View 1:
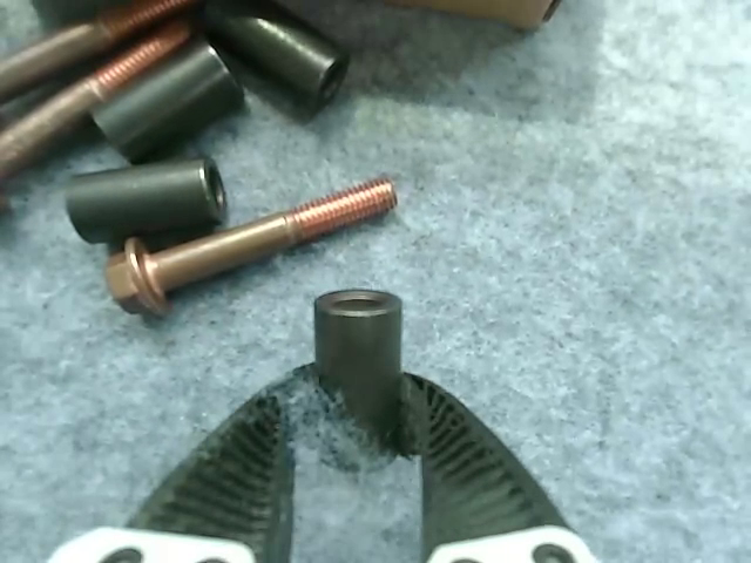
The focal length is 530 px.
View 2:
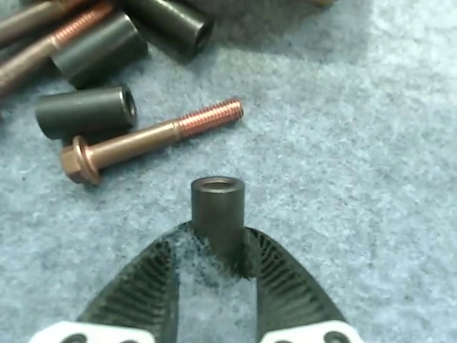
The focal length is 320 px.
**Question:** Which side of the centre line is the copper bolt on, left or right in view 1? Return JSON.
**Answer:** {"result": "left"}

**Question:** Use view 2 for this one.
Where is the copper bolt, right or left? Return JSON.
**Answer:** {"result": "left"}

